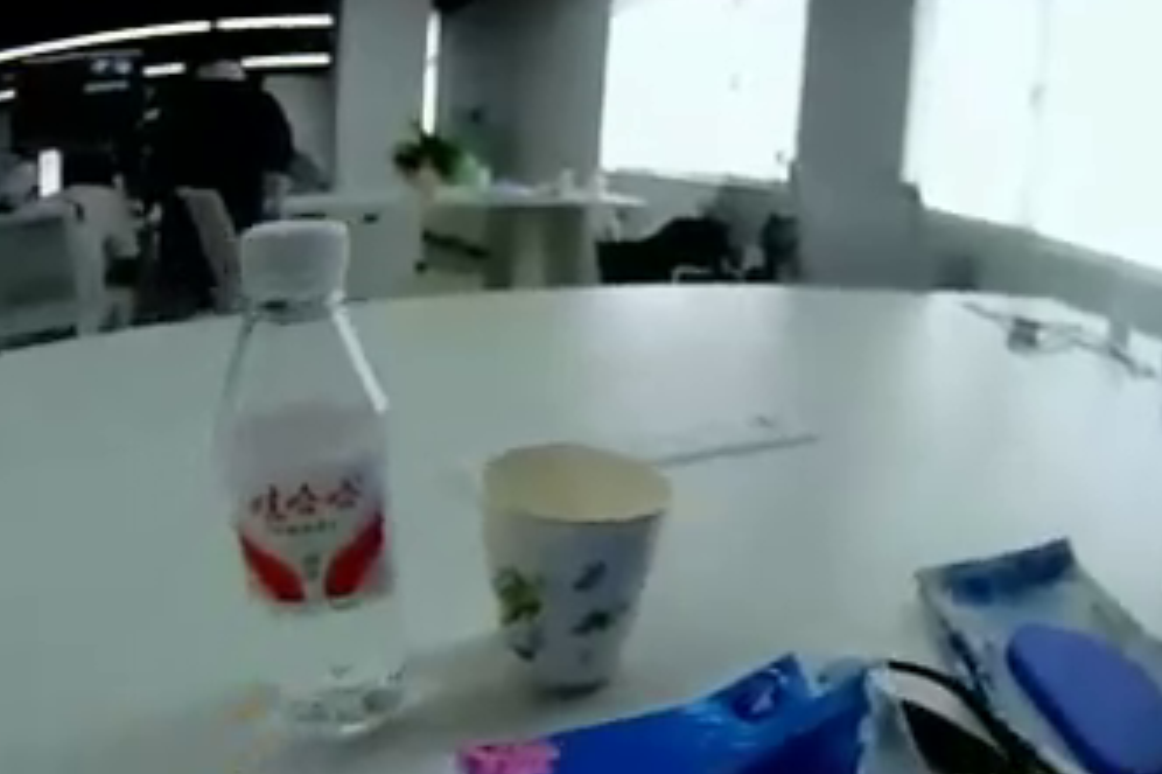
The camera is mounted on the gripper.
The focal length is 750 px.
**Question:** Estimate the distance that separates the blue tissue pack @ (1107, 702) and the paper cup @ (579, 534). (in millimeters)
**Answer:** 246 millimeters.

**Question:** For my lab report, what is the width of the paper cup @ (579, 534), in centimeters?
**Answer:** 5.7 centimeters.

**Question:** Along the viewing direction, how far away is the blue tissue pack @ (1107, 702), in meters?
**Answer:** 0.258 meters.

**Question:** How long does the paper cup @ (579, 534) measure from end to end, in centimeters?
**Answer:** 9.6 centimeters.

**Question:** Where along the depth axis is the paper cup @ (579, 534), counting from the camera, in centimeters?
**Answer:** 24.9 centimeters.

